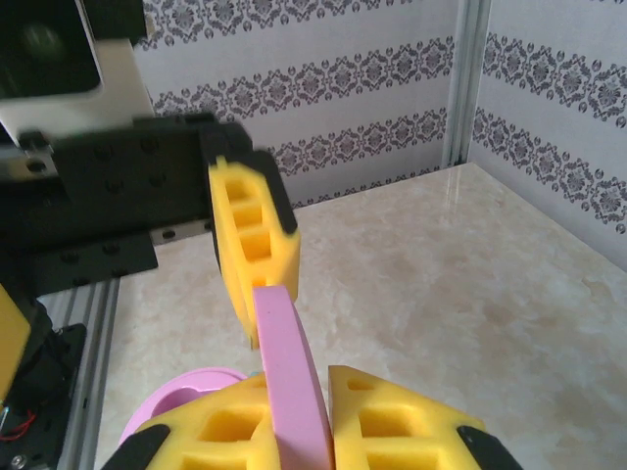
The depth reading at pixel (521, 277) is 0.54 metres.
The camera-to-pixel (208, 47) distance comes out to 0.60 metres.
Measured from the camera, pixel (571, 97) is 0.56 metres away.
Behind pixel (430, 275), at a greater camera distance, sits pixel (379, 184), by 0.28 metres.
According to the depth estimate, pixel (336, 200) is 0.75 metres from the camera.
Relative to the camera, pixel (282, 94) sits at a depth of 0.67 metres.
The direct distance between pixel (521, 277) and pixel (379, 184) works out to 0.38 metres.
